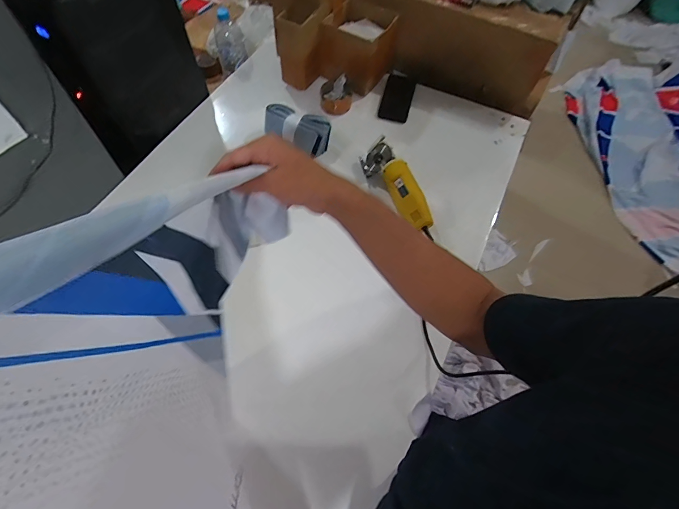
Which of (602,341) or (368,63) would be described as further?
(368,63)

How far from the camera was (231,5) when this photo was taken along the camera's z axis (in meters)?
1.65

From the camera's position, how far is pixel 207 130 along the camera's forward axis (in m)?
1.01

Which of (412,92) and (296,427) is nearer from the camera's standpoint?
(296,427)

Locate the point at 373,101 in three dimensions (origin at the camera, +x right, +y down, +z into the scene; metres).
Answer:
(0.093, -0.414, 1.010)

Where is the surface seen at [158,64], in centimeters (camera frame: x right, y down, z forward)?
(-40.7, -42.6, 83.8)

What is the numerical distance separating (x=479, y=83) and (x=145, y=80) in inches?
34.56

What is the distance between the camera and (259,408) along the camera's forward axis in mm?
628

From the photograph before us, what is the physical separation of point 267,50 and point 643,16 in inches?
77.50

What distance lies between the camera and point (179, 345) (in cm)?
40.9

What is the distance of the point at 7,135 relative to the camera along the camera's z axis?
0.59 m

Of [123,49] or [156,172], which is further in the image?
[156,172]

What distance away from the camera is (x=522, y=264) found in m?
1.66

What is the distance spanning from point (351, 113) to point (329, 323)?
576 millimetres

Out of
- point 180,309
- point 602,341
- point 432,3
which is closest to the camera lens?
point 602,341

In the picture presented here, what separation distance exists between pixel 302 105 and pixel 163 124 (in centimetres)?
35.3

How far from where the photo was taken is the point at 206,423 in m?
0.46

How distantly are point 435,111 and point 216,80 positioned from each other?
844 mm

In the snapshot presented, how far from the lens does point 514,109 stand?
1160mm

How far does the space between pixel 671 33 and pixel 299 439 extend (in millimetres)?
2804

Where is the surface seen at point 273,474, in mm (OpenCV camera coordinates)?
(-101, 337, 572)

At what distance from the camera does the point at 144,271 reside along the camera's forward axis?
0.33 m

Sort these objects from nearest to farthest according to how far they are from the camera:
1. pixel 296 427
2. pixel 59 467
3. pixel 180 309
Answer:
pixel 59 467, pixel 180 309, pixel 296 427
